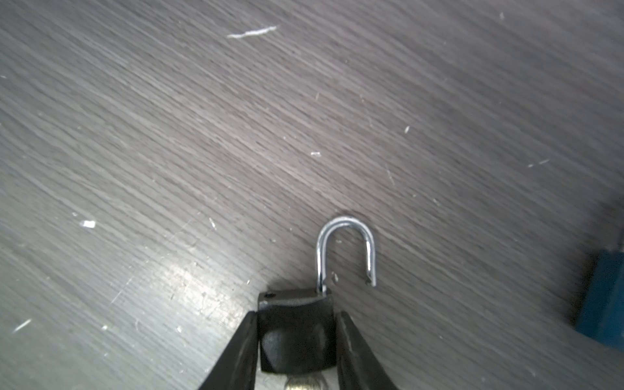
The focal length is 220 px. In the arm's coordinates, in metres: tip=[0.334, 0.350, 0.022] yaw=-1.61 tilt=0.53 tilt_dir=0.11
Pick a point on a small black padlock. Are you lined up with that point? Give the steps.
Small black padlock: pixel (294, 304)
Going straight down, the gripper lands at: (295, 322)
Offset right in the image ≈ 0.000 m
Offset up in the image ≈ 0.010 m
Image right, in the arm's axes = (cos(yaw), sin(yaw)) = (cos(-1.61), sin(-1.61)) = (-0.039, -0.999)
Image up, in the arm's axes = (-sin(yaw), cos(yaw)) = (0.999, -0.039)
Move = offset right × image right + offset up × image up = 0.000 × (-0.039, -0.999) + 0.010 × (0.999, -0.039) = (0.010, 0.000) m
Target = tip + move = (0.334, 0.350) + (0.010, 0.000) = (0.344, 0.350) m
Distance to move = √(0.010² + 0.000²) = 0.010 m
Lined up (within 0.02 m)? 0.010 < 0.02, so yes
